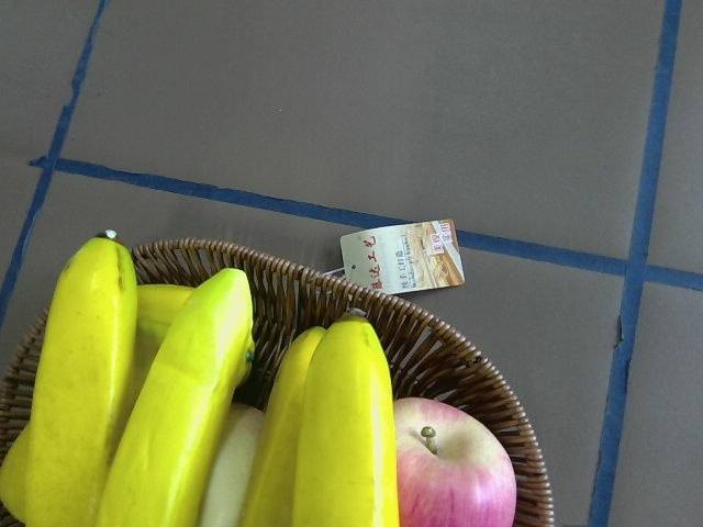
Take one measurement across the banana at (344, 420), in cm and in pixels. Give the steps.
Actual size ≈ 3.7 cm
Edges: (301, 420), (392, 420)
Size in pixels = 392 - 301 = 91 px
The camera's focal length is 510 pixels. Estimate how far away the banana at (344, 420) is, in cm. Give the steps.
Depth = focal length * actual size / size in pixels = 510 * 3.7 / 91 = 20.7 cm
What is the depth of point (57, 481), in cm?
21.2
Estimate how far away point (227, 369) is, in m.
0.225
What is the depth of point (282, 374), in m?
0.255
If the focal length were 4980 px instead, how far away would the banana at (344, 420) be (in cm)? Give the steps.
Depth = focal length * actual size / size in pixels = 4980 * 3.7 / 91 = 202.5 cm
